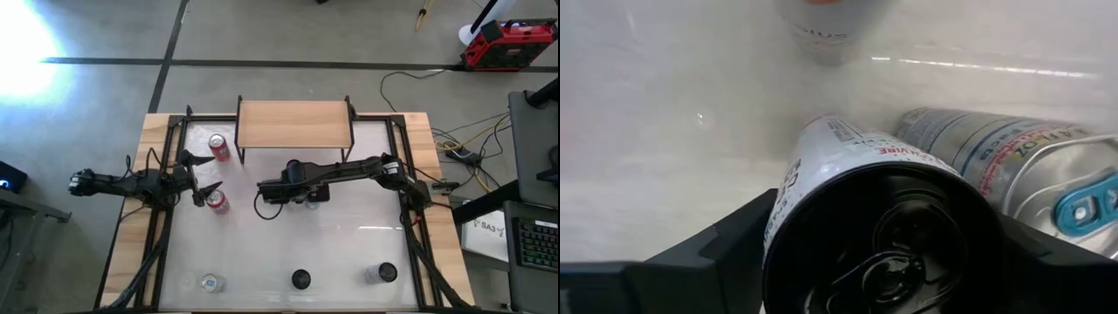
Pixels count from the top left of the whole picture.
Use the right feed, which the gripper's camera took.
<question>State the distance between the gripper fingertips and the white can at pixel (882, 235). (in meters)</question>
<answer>0.041 meters.</answer>
